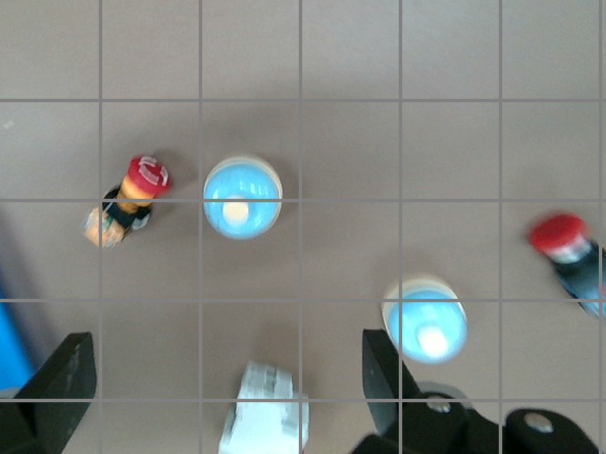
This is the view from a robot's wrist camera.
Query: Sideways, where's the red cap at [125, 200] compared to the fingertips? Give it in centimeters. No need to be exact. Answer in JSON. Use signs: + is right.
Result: {"right_cm": -9}
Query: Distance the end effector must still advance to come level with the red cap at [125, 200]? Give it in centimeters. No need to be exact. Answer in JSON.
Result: {"answer_cm": 21}
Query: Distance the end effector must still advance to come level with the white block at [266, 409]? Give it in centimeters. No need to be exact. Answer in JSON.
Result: {"answer_cm": 21}
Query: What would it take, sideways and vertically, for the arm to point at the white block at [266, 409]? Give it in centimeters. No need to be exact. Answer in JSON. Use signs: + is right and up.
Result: {"right_cm": 2, "up_cm": -17}
